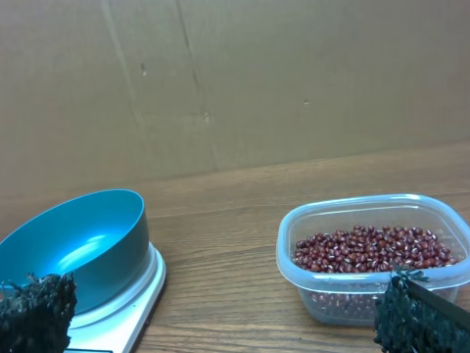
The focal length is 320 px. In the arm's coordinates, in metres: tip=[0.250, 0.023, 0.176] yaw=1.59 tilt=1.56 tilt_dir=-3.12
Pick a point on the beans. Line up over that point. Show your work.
Beans: at (371, 248)
Where the gripper would land: below the image
Error right in the image: about 0.105 m
Error up in the image: about 0.171 m
Image right, in the arm's axes = (cos(yaw), sin(yaw)) = (cos(1.59), sin(1.59)) = (-0.019, 1.000)
Image up, in the arm's axes = (-sin(yaw), cos(yaw)) = (-1.000, -0.019)
Move = error right * image right + error up * image up = 0.105 * (-0.019, 1.000) + 0.171 * (-1.000, -0.019) = (-0.173, 0.102) m
Goal = tip + move = (0.250, 0.023) + (-0.173, 0.102) = (0.077, 0.125) m
Distance to move = sqrt((-0.173)^2 + 0.102^2) = 0.201 m
Already lined up (within 0.02 m)? 0.201 >= 0.02, so no
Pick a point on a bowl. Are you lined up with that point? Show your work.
Bowl: at (68, 249)
Where the gripper would land: below the image
Error right in the image: about -0.245 m
Error up in the image: about 0.253 m
Image right, in the arm's axes = (cos(yaw), sin(yaw)) = (cos(1.59), sin(1.59)) = (-0.019, 1.000)
Image up, in the arm's axes = (-sin(yaw), cos(yaw)) = (-1.000, -0.019)
Move = error right * image right + error up * image up = -0.245 * (-0.019, 1.000) + 0.253 * (-1.000, -0.019) = (-0.248, -0.250) m
Goal = tip + move = (0.250, 0.023) + (-0.248, -0.250) = (0.002, -0.227) m
Distance to move = sqrt((-0.248)^2 + (-0.250)^2) = 0.352 m
Lined up (within 0.02 m)? 0.352 >= 0.02, so no
